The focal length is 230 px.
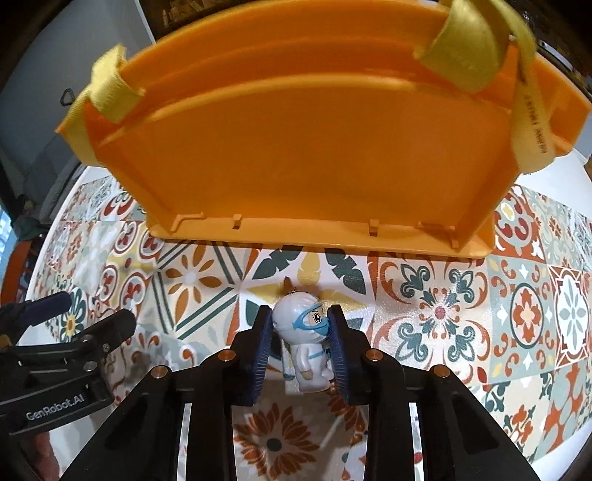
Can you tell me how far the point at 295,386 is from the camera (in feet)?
0.399

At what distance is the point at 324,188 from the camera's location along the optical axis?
0.119m

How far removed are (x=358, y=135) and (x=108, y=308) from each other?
252mm

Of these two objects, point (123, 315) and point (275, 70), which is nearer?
point (275, 70)

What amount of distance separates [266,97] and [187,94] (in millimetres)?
32

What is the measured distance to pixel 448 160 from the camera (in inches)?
3.05

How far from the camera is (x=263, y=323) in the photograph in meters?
0.099

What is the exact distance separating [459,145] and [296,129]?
0.067 m

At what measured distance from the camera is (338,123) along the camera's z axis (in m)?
0.074

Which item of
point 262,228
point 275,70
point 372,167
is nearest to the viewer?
point 275,70

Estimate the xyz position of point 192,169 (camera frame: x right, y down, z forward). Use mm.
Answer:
(-60, -48, 113)

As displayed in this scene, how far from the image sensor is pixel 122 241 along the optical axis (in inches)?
7.92

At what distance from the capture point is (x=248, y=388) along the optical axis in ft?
0.211

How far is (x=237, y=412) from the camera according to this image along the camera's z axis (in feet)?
0.383

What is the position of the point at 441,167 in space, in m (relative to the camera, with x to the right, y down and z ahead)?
(0.064, -0.040, 0.084)

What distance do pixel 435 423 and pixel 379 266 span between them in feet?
0.368

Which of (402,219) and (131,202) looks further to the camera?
(131,202)
